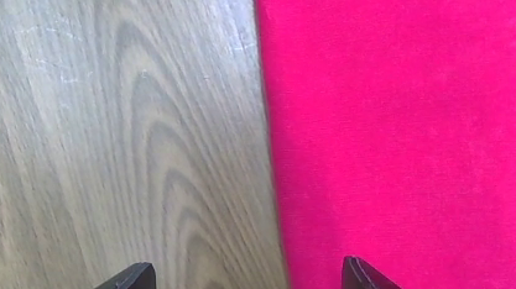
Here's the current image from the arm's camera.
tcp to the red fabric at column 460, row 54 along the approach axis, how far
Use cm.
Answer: around 8.2 centimetres
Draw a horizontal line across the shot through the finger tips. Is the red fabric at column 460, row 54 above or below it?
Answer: above
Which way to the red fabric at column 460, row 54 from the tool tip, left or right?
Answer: right
